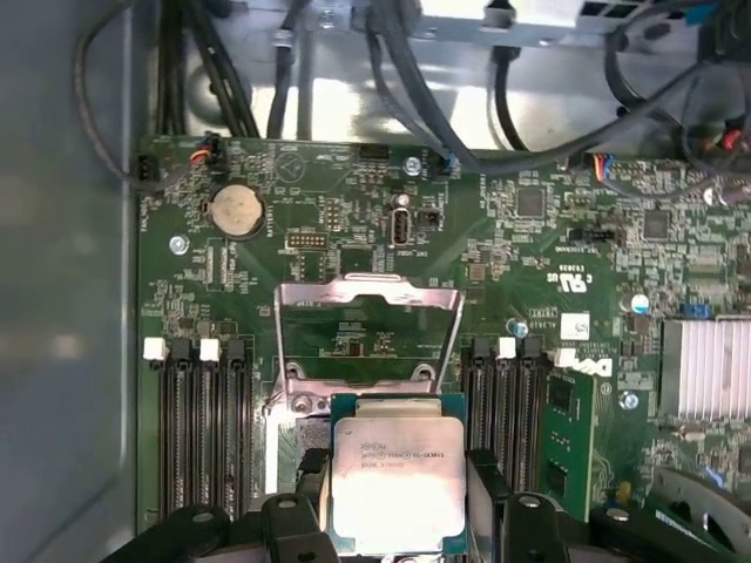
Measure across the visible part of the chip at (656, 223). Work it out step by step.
Actual span ≈ 1.3 cm
Endpoints: (656, 210), (656, 239)
Span in pixels = 239 − 210 = 29 px
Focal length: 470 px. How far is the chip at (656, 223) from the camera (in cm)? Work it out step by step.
Depth = focal length × actual span ÷ span in pixels = 470 × 1.3 ÷ 29 = 21.1 cm
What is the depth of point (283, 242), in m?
0.192
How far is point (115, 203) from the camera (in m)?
0.173
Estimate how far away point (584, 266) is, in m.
0.202
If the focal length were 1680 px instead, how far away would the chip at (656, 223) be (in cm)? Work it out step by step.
Depth = focal length × actual span ÷ span in pixels = 1680 × 1.3 ÷ 29 = 75.3 cm
